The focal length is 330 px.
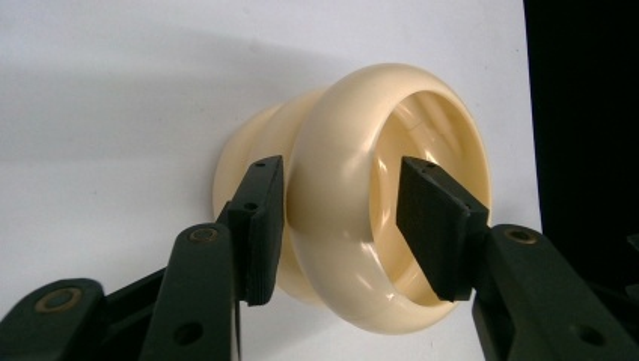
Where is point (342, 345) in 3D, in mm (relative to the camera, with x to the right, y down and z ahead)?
(17, 111, 217)

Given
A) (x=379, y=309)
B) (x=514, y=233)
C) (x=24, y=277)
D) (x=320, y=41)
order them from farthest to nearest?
(x=320, y=41) > (x=24, y=277) > (x=379, y=309) > (x=514, y=233)

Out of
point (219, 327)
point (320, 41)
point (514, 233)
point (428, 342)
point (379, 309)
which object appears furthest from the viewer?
point (428, 342)

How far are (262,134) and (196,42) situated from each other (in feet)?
0.232

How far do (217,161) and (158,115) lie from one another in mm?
35

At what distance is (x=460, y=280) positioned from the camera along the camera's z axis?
0.250ft

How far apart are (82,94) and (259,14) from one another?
0.336 ft

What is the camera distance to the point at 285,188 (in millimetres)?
98

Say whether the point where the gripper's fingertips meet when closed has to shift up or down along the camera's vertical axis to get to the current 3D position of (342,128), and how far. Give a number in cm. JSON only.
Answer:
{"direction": "up", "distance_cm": 2.0}

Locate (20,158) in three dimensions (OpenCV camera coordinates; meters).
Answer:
(-0.112, -0.008, 0.122)

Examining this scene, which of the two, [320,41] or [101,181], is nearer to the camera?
[101,181]

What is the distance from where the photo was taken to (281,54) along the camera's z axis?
0.194m

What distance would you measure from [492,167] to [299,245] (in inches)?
13.39

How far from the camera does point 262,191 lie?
0.262 ft

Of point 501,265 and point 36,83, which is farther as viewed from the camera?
point 36,83

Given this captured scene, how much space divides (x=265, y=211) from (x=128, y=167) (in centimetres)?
10.1

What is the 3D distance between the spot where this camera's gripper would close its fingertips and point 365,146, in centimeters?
3.0

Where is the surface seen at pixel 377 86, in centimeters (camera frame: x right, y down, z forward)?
(1.7, -2.7, 9.4)

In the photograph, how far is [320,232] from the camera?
0.287 feet

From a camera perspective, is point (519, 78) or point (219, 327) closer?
point (219, 327)

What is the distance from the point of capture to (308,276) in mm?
95

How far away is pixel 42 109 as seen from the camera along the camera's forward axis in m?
0.126

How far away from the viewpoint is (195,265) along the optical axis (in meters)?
0.061

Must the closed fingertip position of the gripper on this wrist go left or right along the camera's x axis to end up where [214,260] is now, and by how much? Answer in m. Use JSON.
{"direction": "left", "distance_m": 0.030}

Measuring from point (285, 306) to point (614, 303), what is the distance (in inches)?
6.20

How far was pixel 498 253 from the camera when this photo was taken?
66 mm

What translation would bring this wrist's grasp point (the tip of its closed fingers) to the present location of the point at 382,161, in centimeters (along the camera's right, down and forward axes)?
(2.3, -1.6, 5.9)
